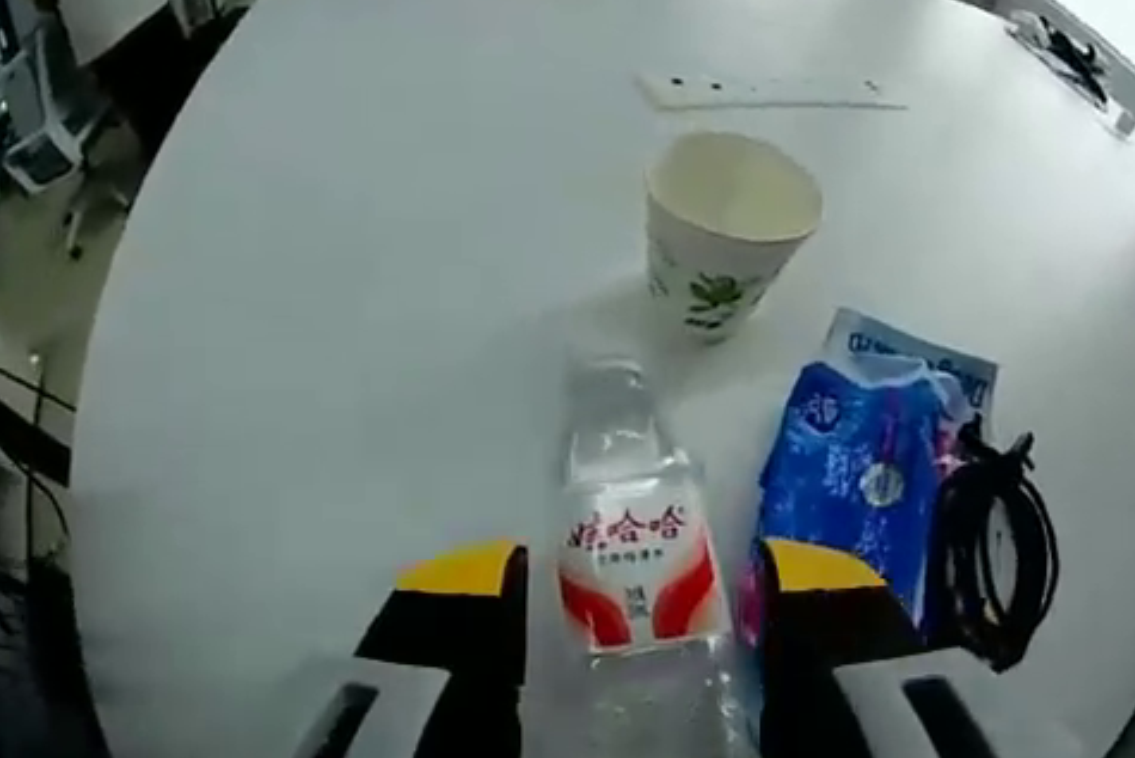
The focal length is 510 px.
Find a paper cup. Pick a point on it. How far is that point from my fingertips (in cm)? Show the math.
Where the fingertips would meet: at (632, 520), depth ≈ 12.4 cm
Paper cup: at (734, 204), depth ≈ 20.5 cm
Ahead = object depth − fingertip depth = 20.5 − 12.4 = 8.1 cm
Right of the fingertips ≈ 4.1 cm
Down from the fingertips ≈ -10.1 cm
Total distance = √(ahead² + right² + down²) = √(8.1² + 4.1² + (-10.1)²) = 13.6 cm
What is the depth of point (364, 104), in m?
0.322
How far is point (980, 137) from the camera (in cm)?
44.2
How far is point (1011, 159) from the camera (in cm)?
43.3
